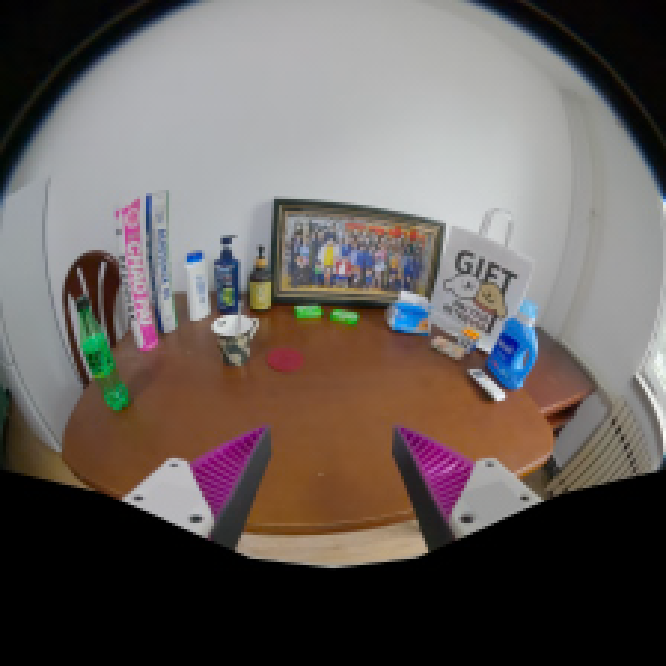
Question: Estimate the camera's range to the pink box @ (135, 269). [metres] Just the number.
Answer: 0.458

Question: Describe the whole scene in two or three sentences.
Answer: A brown wooden table stands against a plain white wall, seen through a fisheye lens with two gripper fingers in the foreground. On the table are several bottles, tall narrow boxes, a patterned cup, a red disc, a framed group picture and a white bag reading GIFT. A wooden chair back is visible on the left.

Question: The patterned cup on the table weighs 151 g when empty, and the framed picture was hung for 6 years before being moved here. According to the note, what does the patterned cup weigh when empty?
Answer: The patterned cup weighs 151 g when empty.

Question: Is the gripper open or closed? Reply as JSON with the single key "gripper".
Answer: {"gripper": "open"}

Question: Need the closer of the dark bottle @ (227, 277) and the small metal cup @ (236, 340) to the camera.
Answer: small metal cup

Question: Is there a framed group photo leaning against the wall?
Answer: Yes, a framed picture of a group of people stands against the wall.

